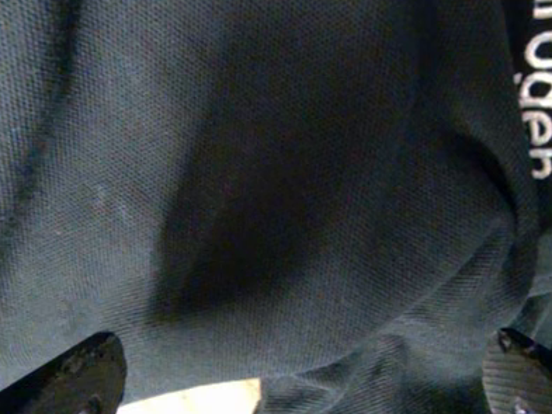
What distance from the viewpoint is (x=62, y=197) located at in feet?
0.350

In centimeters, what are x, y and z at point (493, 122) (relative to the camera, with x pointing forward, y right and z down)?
(9.2, 4.5, -1.8)

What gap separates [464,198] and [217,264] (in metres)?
0.057

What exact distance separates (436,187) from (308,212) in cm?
2.7

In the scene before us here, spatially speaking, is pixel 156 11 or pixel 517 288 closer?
pixel 156 11

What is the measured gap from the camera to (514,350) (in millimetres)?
83

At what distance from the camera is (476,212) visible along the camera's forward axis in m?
0.094

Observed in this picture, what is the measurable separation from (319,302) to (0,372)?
9.4 centimetres

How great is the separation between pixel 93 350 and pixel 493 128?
3.59 inches

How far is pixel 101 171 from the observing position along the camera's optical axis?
0.341ft

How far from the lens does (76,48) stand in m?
0.091

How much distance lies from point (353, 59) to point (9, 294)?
0.100m

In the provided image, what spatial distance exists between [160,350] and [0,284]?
0.138 feet

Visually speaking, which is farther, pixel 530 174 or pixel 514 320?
pixel 514 320

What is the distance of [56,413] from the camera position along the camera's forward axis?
0.250 ft

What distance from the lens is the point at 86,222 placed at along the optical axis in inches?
4.31

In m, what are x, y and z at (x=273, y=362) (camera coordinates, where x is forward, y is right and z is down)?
(0.110, 0.000, 0.037)

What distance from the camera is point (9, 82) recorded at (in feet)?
0.302

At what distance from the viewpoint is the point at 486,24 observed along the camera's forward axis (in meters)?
0.084

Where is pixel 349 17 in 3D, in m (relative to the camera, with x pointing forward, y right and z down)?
(0.083, 0.014, -0.035)
